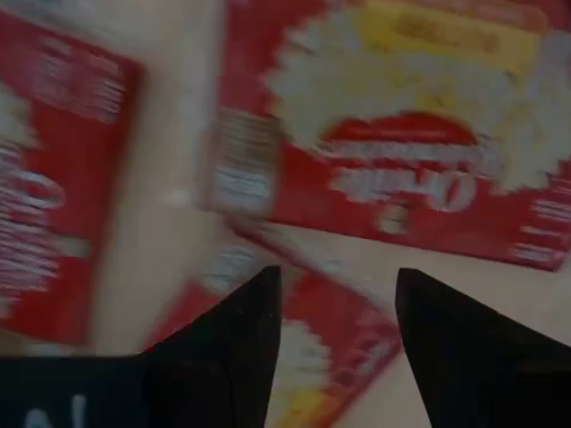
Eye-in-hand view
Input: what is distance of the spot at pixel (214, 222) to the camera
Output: Roughly 17.7 centimetres.
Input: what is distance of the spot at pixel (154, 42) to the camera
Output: Roughly 15.3 centimetres.
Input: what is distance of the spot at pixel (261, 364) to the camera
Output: Roughly 7.8 centimetres.
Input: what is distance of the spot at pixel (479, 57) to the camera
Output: Roughly 13.3 centimetres.
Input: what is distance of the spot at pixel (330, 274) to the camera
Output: Roughly 18.4 centimetres.
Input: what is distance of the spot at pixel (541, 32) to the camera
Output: Roughly 13.0 centimetres.
